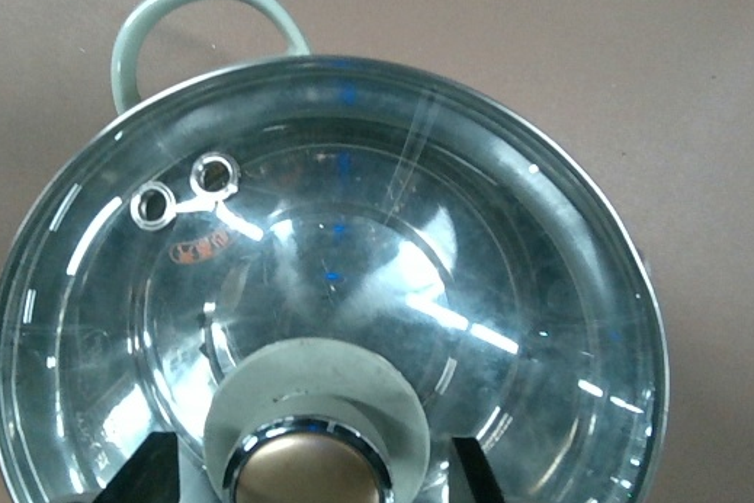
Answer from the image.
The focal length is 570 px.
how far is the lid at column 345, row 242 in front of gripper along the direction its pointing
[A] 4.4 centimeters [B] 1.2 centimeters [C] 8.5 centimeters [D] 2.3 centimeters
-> [C] 8.5 centimeters
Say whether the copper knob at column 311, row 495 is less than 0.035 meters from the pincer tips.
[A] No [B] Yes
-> [B] Yes
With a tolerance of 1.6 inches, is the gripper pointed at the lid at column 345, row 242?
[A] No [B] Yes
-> [A] No
